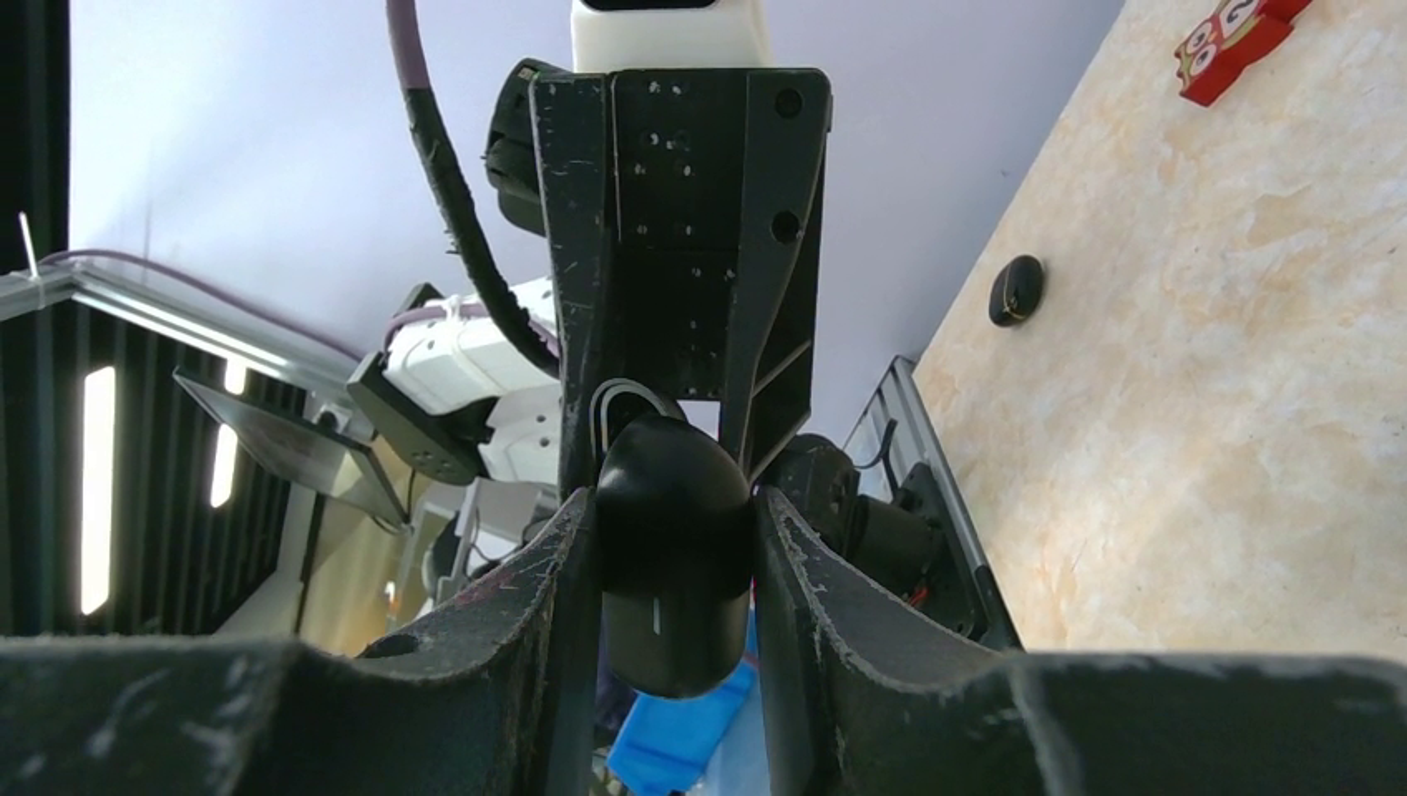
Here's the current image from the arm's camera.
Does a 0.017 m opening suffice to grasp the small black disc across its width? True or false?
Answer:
False
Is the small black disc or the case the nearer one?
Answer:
The case
